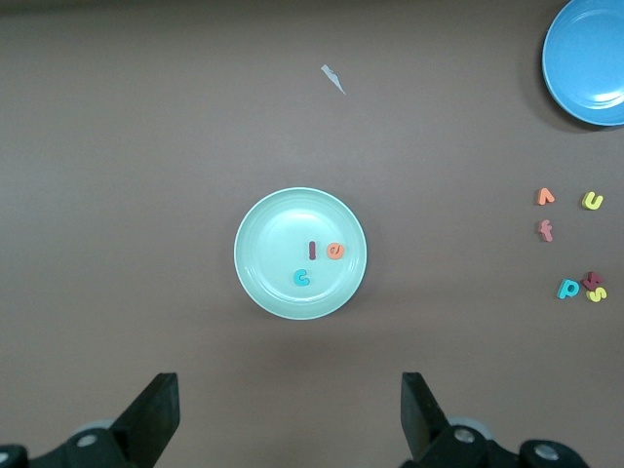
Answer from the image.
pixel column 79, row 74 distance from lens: 573 millimetres.
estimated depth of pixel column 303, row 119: 572 millimetres.
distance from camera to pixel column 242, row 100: 571 millimetres.
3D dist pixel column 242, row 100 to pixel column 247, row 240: 212 millimetres.
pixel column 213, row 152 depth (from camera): 577 millimetres.
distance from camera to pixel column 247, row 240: 568 millimetres.
